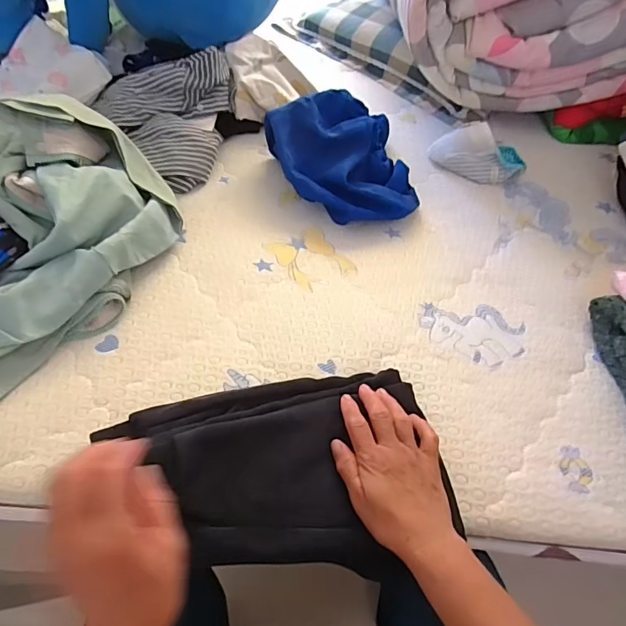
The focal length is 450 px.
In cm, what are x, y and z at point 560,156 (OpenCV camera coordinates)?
(47.3, -30.1, 88.2)

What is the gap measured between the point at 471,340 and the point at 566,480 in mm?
184

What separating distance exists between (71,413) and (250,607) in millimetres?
577

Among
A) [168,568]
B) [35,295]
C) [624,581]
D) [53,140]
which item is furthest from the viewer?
[624,581]

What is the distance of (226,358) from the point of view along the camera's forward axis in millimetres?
529

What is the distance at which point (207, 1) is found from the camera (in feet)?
2.596

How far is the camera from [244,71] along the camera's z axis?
78.2 cm

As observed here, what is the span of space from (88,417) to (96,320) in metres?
0.121

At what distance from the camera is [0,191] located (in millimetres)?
521

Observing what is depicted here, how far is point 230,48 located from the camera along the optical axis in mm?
798

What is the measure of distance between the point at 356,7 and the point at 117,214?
0.837 metres

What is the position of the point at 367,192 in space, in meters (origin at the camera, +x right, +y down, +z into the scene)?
(0.080, -0.177, 0.666)

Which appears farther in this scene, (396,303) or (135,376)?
(396,303)

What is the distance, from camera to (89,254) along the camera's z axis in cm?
51.2

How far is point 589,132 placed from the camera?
0.915 meters

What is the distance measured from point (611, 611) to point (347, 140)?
1.497 meters

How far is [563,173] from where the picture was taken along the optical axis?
2.783ft

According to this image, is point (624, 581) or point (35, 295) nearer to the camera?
point (35, 295)

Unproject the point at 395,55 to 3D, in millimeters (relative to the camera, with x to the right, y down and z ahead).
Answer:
(177, -559, 983)

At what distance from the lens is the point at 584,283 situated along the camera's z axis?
66.3 centimetres

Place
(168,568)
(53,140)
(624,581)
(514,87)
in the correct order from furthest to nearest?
(624,581)
(514,87)
(53,140)
(168,568)

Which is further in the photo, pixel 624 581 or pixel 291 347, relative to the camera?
pixel 624 581

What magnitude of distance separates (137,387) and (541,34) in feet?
2.910
